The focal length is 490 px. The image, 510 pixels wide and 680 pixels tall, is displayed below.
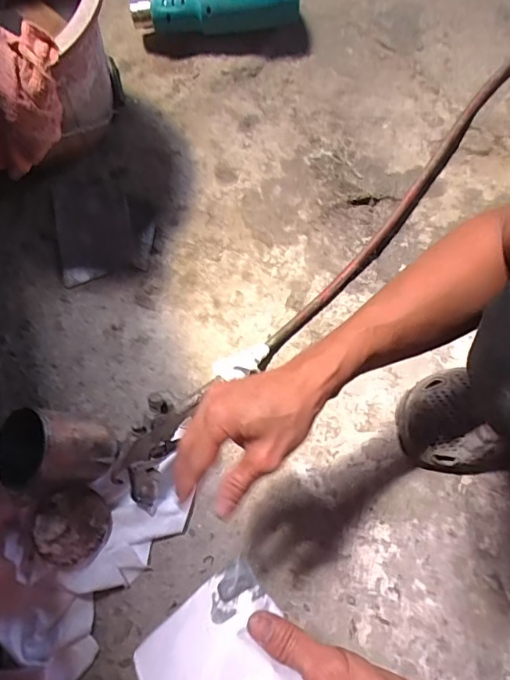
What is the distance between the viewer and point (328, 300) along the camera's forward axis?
651mm

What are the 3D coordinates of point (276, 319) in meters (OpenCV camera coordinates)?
(0.027, -0.028, 0.647)

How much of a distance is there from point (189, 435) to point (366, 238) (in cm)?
41.9

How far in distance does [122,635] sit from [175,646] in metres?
0.246

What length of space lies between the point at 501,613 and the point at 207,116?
0.730 metres

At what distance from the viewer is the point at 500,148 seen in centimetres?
67.8

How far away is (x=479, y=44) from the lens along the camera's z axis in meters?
0.687

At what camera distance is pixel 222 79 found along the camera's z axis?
70.3 centimetres

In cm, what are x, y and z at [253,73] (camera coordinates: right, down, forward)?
(-0.3, -40.1, 71.1)

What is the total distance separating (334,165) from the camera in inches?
27.70

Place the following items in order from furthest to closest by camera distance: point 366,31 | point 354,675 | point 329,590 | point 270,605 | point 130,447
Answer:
point 366,31, point 329,590, point 130,447, point 270,605, point 354,675

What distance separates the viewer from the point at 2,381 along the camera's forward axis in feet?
1.961

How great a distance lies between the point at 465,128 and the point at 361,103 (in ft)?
0.490

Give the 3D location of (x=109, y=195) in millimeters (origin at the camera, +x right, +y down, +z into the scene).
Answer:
(-202, -200, 656)

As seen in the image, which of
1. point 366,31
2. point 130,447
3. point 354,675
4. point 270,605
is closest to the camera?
point 354,675

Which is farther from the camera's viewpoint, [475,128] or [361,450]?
[475,128]

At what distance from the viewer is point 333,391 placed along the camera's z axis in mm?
386

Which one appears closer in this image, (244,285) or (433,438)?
(433,438)

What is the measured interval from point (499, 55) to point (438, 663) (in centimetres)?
79.4

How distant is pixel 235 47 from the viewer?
710 mm

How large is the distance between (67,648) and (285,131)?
0.705m

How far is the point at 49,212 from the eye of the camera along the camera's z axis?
2.109ft

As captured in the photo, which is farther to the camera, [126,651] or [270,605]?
[126,651]
